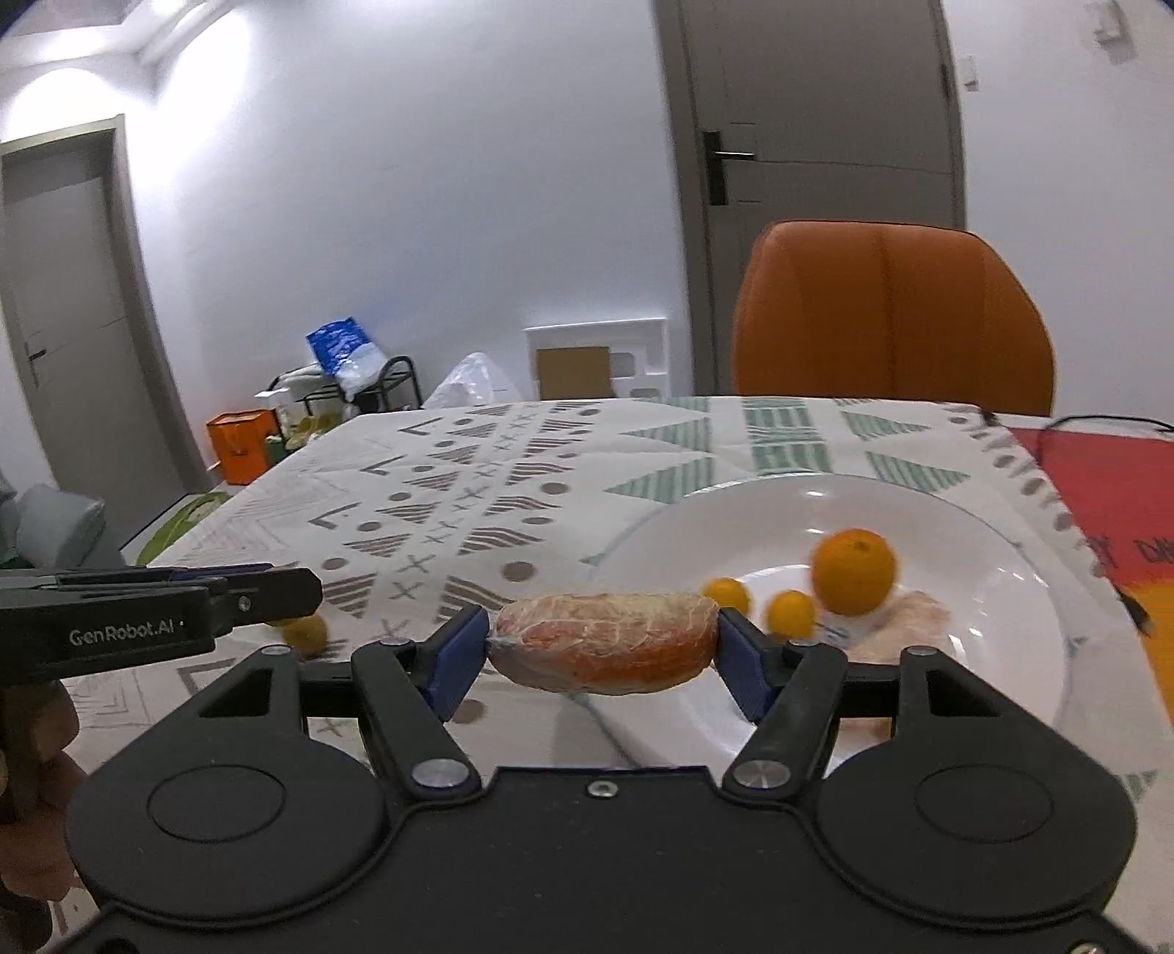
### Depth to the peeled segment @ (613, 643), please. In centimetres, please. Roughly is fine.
12 centimetres

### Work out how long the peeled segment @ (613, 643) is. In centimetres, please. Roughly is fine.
5 centimetres

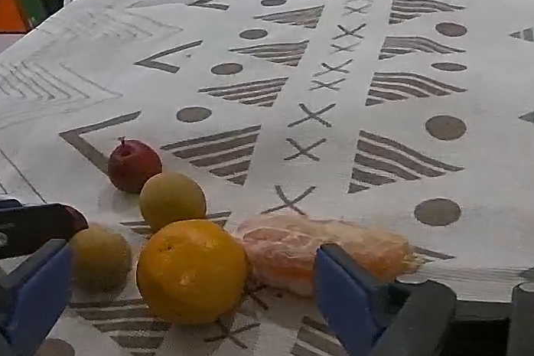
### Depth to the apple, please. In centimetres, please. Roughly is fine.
26 centimetres

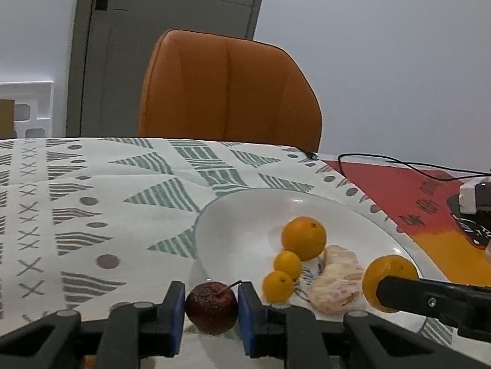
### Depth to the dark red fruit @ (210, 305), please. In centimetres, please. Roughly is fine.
13 centimetres

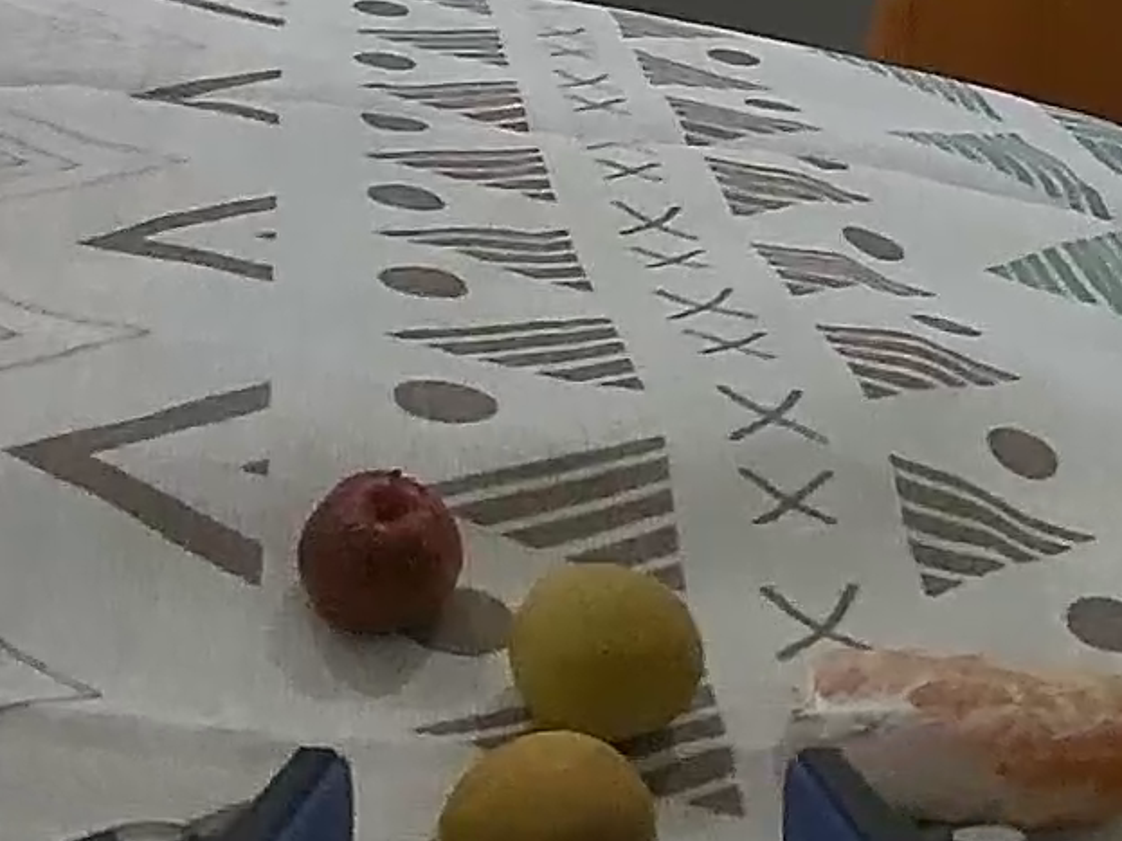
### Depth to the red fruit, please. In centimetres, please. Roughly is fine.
19 centimetres

